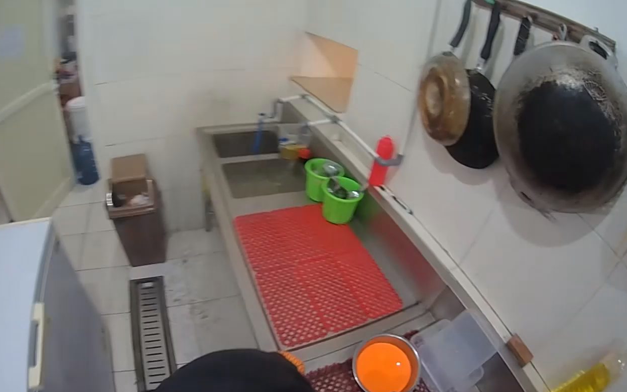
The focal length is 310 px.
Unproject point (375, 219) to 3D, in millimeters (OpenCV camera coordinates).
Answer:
(247, 93, 1214)

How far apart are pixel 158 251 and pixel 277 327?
1.555 metres

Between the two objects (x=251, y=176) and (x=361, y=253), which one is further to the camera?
(x=251, y=176)

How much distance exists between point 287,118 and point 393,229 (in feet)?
3.953

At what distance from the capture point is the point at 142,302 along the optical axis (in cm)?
170.6

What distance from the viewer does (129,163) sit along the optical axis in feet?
5.240

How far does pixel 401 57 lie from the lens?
1.706m

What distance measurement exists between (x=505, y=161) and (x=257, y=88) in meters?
1.580

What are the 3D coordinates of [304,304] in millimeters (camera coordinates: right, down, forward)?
(-25, 347, 947)

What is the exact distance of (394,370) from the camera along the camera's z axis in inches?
28.59

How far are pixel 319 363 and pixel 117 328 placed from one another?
149.9 cm

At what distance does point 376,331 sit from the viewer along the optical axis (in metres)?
0.886

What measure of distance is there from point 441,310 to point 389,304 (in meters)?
0.188

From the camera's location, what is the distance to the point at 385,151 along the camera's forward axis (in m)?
1.163

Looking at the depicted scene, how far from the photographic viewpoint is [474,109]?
70.8cm

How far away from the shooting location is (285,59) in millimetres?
1820

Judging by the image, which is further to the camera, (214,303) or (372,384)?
(214,303)

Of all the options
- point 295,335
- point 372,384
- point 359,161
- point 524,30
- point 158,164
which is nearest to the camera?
point 524,30

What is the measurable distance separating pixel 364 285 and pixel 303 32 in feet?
5.131

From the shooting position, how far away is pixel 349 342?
84.3cm

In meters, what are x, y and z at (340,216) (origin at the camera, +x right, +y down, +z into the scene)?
(0.110, 0.083, 1.260)

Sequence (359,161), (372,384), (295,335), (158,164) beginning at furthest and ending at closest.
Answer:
(158,164)
(359,161)
(295,335)
(372,384)

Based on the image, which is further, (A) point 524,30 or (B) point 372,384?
(B) point 372,384
